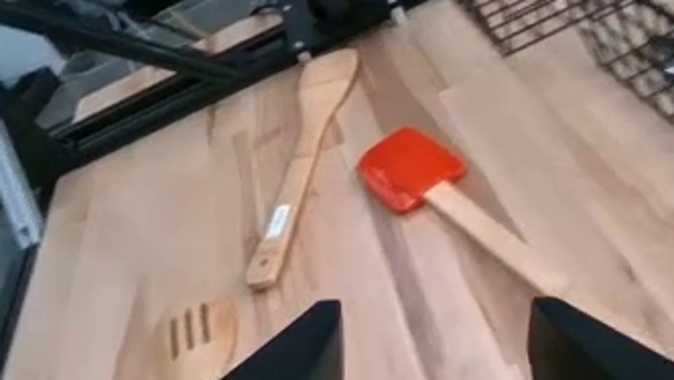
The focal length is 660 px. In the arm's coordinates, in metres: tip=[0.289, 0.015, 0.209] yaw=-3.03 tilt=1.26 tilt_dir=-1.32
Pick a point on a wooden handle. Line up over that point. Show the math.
Wooden handle: pixel (455, 206)
Going straight down, the gripper lands: below the picture
Error right in the picture ≈ -0.046 m
Error up in the picture ≈ 0.276 m
Picture right, in the arm's axes = (cos(yaw), sin(yaw)) = (cos(-3.03), sin(-3.03)) = (-0.994, -0.111)
Picture up, in the arm's axes = (-sin(yaw), cos(yaw)) = (0.111, -0.994)
Move = error right * picture right + error up * picture up = -0.046 * (-0.994, -0.111) + 0.276 * (0.111, -0.994) = (0.076, -0.269) m
Goal = tip + move = (0.289, 0.015) + (0.076, -0.269) = (0.365, -0.254) m
Length of the move = sqrt(0.076^2 + (-0.269)^2) = 0.280 m
Lined up before the move (within 0.02 m)? 0.280 >= 0.02, so no
